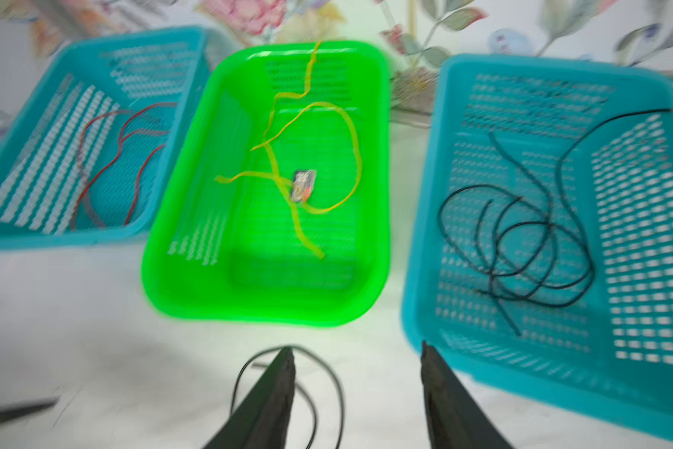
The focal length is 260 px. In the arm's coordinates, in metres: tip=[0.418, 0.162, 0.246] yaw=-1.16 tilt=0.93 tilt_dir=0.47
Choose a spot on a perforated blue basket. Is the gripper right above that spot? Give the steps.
Perforated blue basket: pixel (624, 357)
Going straight down, the gripper lands at: (375, 360)
Error right in the image ~ 0.259 m
Error up in the image ~ 0.005 m
Image right, in the arm's axes = (cos(yaw), sin(yaw)) = (cos(-1.16), sin(-1.16)) = (0.399, -0.917)
Image up, in the arm's axes = (-sin(yaw), cos(yaw)) = (0.917, 0.399)
Move = error right * image right + error up * image up = 0.259 * (0.399, -0.917) + 0.005 * (0.917, 0.399) = (0.108, -0.236) m
New position = tip + move = (0.418, 0.162) + (0.108, -0.236) = (0.526, -0.074) m
Distance to move = sqrt(0.108**2 + (-0.236)**2) = 0.260 m
Lined up (within 0.02 m)? 0.260 >= 0.02, so no
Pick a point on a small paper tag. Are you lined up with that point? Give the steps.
Small paper tag: pixel (303, 178)
Going straight down, the gripper lands at: (375, 360)
Error right in the image ~ -0.107 m
Error up in the image ~ 0.236 m
Image right, in the arm's axes = (cos(yaw), sin(yaw)) = (cos(-1.16), sin(-1.16)) = (0.399, -0.917)
Image up, in the arm's axes = (-sin(yaw), cos(yaw)) = (0.917, 0.399)
Move = error right * image right + error up * image up = -0.107 * (0.399, -0.917) + 0.236 * (0.917, 0.399) = (0.174, 0.192) m
New position = tip + move = (0.418, 0.162) + (0.174, 0.192) = (0.592, 0.354) m
Distance to move = sqrt(0.174**2 + 0.192**2) = 0.259 m
Lined up (within 0.02 m)? 0.259 >= 0.02, so no
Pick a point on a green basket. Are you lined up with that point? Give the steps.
Green basket: pixel (227, 261)
Going straight down, the gripper lands at: (375, 360)
Error right in the image ~ -0.204 m
Error up in the image ~ 0.113 m
Image right, in the arm's axes = (cos(yaw), sin(yaw)) = (cos(-1.16), sin(-1.16)) = (0.399, -0.917)
Image up, in the arm's axes = (-sin(yaw), cos(yaw)) = (0.917, 0.399)
Move = error right * image right + error up * image up = -0.204 * (0.399, -0.917) + 0.113 * (0.917, 0.399) = (0.022, 0.232) m
New position = tip + move = (0.418, 0.162) + (0.022, 0.232) = (0.440, 0.394) m
Distance to move = sqrt(0.022**2 + 0.232**2) = 0.233 m
Lined up (within 0.02 m)? 0.233 >= 0.02, so no
